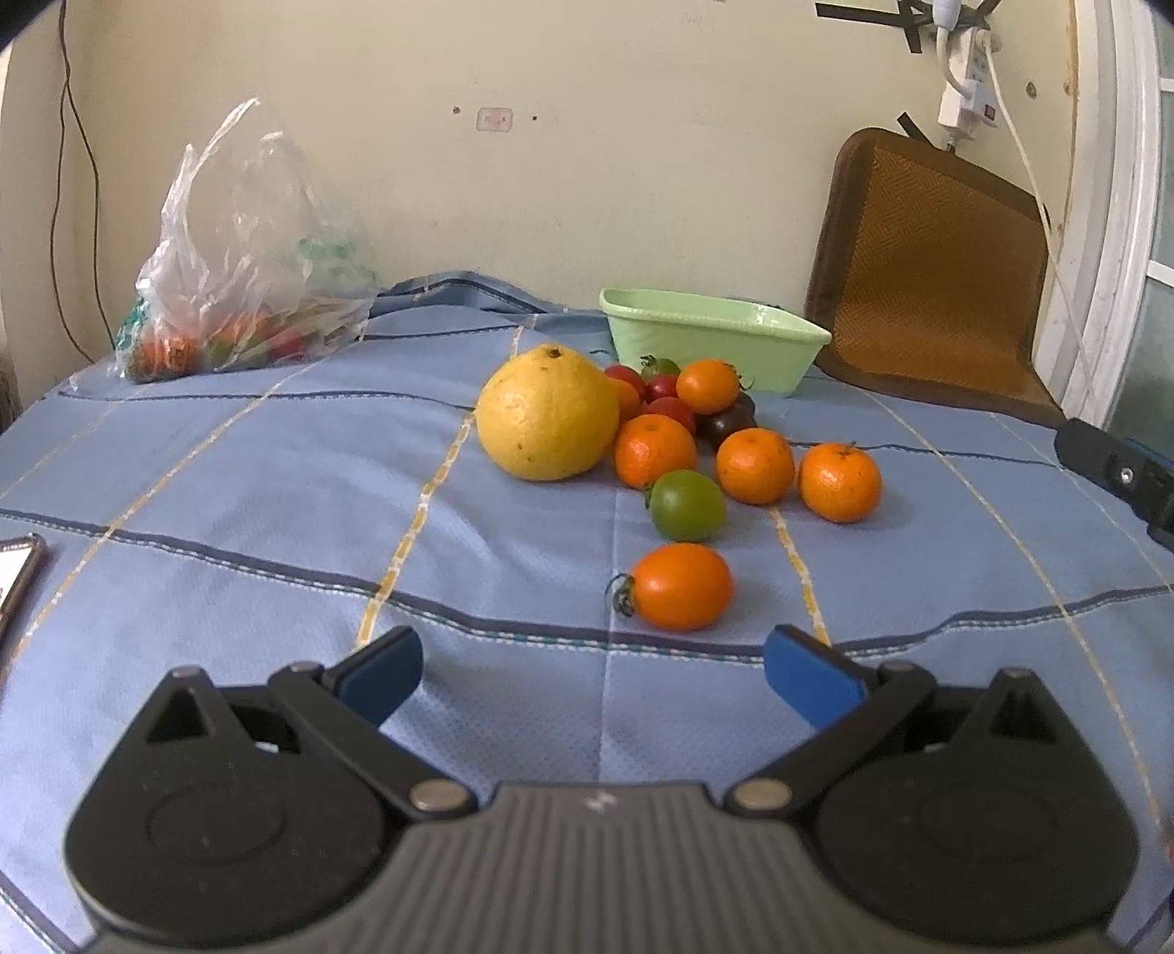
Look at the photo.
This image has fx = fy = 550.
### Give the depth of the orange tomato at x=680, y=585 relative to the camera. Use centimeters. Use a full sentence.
From where the picture was taken, the orange tomato at x=680, y=585 is about 17.2cm away.

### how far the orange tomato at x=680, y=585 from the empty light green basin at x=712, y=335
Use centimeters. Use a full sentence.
The straight-line distance between the orange tomato at x=680, y=585 and the empty light green basin at x=712, y=335 is 24.0cm.

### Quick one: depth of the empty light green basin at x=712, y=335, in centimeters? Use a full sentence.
The distance between the lens and the empty light green basin at x=712, y=335 is 35.9cm.

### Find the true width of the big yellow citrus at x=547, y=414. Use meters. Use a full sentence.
To fit around the big yellow citrus at x=547, y=414, the fingers should spread 0.062m.

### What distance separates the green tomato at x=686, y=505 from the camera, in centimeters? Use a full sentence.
Measured from the camera, the green tomato at x=686, y=505 is 21.4cm away.

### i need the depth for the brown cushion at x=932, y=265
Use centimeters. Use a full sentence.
Relative to the camera, the brown cushion at x=932, y=265 sits at a depth of 50.5cm.

